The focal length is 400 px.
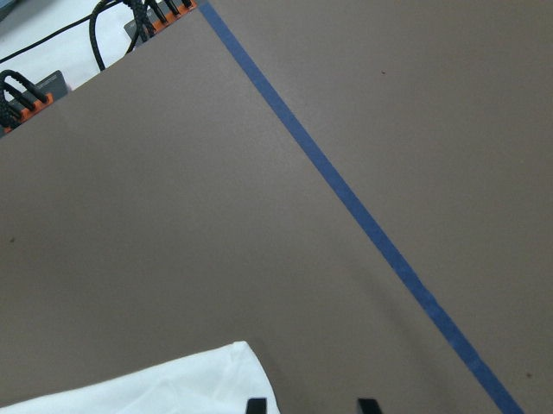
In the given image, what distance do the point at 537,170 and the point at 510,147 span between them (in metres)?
0.023

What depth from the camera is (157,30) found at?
1.227ft

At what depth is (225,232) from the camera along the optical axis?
0.275 m

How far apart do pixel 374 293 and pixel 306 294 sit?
43 mm

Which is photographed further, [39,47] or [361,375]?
[39,47]

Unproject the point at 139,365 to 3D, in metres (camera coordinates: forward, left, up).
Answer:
(0.259, 0.090, -0.104)

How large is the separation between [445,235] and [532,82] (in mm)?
127

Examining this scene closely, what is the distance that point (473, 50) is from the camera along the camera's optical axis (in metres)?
0.288

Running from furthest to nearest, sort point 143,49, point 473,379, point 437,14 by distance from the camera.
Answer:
point 143,49
point 437,14
point 473,379

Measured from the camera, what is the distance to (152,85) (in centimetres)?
30.9

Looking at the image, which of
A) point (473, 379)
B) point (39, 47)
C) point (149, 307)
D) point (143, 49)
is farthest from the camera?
point (39, 47)

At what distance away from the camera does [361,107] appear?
286 mm

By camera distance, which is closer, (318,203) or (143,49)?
(318,203)

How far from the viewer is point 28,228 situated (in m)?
0.292

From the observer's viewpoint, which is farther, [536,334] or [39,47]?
[39,47]

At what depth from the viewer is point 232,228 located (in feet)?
0.901

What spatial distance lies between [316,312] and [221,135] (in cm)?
14.2

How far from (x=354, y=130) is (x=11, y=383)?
0.950ft

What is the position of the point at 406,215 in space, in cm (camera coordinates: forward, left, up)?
(26.4, -8.5, -0.6)

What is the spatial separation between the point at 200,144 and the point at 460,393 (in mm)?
234

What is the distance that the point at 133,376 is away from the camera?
25.6 cm

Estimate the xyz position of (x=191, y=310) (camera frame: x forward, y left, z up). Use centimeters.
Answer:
(26.4, 5.7, -6.9)

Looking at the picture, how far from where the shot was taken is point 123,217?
0.936 feet
